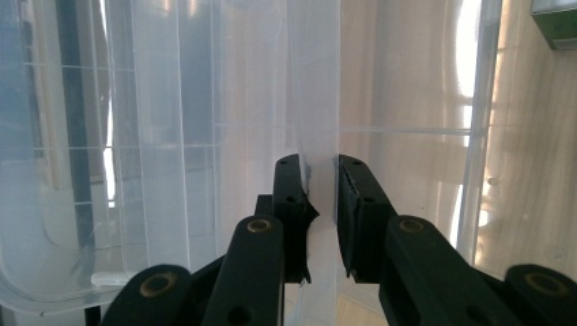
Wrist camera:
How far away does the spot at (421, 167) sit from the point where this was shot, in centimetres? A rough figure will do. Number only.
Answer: 26
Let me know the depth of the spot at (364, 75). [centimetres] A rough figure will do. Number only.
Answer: 29
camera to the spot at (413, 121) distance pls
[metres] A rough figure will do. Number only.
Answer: 0.26
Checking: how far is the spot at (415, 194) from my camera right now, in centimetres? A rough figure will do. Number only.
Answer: 26
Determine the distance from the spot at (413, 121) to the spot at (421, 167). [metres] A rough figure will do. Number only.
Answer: 0.04
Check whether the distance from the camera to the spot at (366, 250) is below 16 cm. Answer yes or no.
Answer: Yes.
